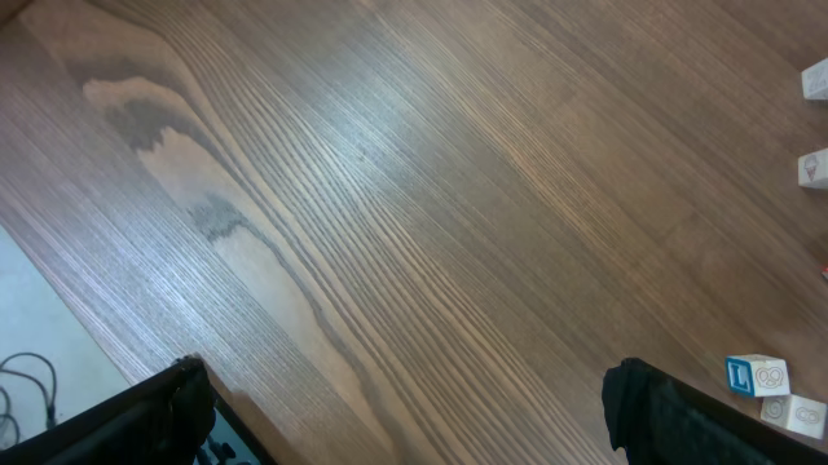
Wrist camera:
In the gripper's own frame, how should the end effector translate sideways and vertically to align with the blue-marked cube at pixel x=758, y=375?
right: 29.8 centimeters, then down: 19.6 centimeters
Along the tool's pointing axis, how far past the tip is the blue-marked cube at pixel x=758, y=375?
19.9 centimeters
